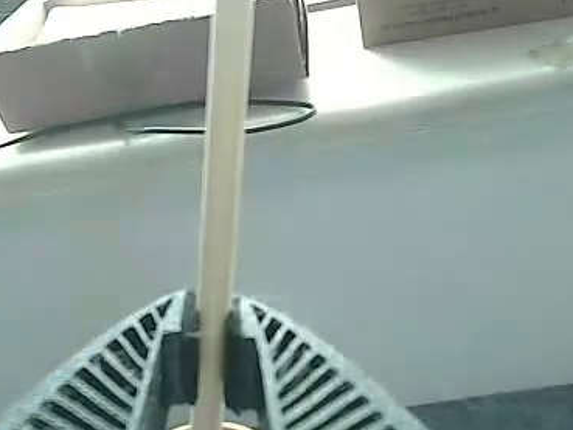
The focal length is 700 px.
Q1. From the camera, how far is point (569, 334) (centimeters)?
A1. 49.2 cm

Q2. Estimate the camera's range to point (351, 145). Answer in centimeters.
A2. 39.5 cm

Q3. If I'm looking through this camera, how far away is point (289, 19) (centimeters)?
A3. 37.4 cm

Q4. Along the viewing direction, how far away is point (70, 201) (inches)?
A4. 16.3 in

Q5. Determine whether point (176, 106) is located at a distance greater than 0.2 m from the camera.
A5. yes

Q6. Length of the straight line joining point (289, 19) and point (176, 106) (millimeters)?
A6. 87 mm

